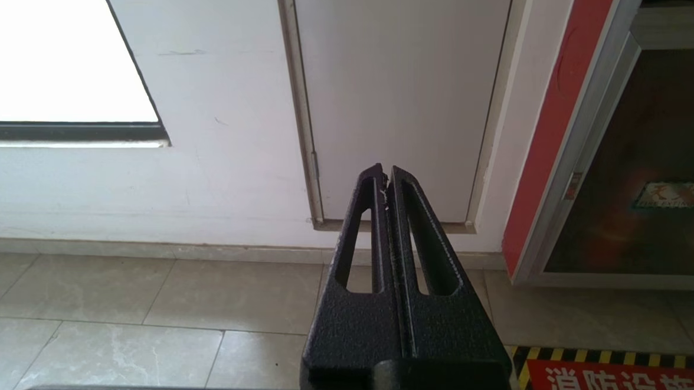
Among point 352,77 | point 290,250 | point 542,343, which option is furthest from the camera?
point 290,250

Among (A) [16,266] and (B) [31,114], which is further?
(A) [16,266]

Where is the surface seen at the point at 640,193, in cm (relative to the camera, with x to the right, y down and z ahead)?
(71.9, -0.4, 92.1)

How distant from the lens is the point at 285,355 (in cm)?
122.7

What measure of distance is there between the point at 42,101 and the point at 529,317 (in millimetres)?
1715

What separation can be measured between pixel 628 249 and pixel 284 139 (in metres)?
1.023

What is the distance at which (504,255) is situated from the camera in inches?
50.34

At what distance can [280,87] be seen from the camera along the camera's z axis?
1.029 metres

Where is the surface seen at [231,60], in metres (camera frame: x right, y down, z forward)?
(-0.298, -0.348, 0.993)

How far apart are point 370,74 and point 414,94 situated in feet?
0.435

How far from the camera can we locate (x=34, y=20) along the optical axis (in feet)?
3.431

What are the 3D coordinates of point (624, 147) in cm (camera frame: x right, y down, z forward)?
(62.2, -10.7, 84.5)

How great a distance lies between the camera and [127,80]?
113.2 centimetres

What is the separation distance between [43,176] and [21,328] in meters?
0.535

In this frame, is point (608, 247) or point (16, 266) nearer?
point (608, 247)

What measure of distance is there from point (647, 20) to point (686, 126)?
274 millimetres

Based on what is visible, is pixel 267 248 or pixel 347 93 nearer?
pixel 347 93

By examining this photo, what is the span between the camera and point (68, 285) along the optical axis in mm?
1461

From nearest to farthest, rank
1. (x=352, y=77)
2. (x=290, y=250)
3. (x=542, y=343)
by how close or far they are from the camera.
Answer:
(x=352, y=77)
(x=542, y=343)
(x=290, y=250)

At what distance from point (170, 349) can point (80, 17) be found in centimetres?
101.7

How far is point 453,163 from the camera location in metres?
1.175

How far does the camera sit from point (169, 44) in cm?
98.0

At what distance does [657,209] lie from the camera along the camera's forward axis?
0.947 metres
